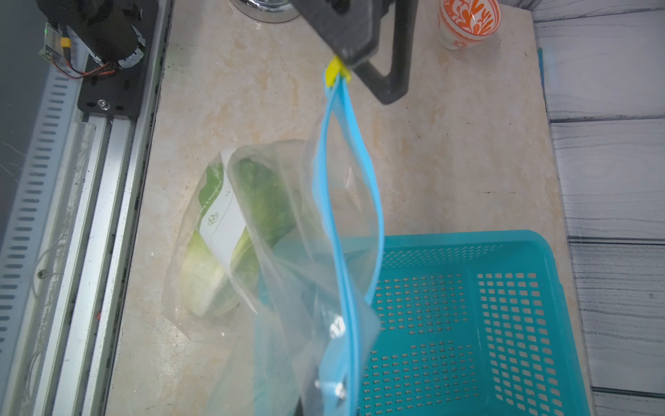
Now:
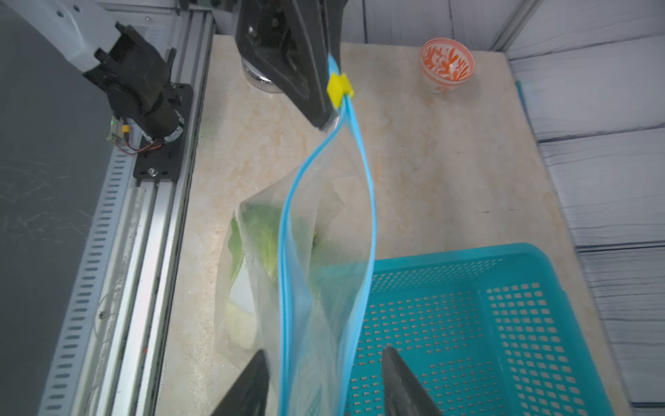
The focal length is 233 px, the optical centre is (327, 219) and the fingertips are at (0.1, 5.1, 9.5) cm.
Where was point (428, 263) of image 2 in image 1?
[424, 245]
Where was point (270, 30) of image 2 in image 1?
out of view
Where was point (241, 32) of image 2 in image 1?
out of view
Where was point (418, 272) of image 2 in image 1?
[413, 253]
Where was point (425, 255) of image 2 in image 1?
[421, 235]
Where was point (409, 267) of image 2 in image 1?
[404, 247]
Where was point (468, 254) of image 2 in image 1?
[467, 238]
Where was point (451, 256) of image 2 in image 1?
[449, 238]
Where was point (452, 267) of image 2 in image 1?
[449, 250]
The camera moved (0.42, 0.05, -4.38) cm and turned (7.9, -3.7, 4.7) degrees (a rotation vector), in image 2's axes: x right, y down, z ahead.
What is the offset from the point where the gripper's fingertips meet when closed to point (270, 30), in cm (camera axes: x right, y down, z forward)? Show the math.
Same point in image 1: out of view, so can't triangulate
Estimated depth ≈ 13.7 cm
Right of the camera ≈ -3.4 cm
Down from the camera ≈ -10.4 cm
From the fingertips = (right, down, depth) − fingertips = (-3.4, -10.4, 13.7) − (0.1, 5.1, 9.5) = (-3.5, -15.5, 4.2) cm
Between the fingers? no
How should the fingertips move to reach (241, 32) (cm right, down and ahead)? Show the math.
Same point in image 1: out of view, so can't triangulate
Estimated depth ≈ 14.2 cm
Right of the camera ≈ -5.3 cm
Down from the camera ≈ -10.7 cm
From the fingertips = (right, down, depth) − fingertips = (-5.3, -10.7, 14.2) − (0.1, 5.1, 9.5) = (-5.4, -15.8, 4.7) cm
Between the fingers? no
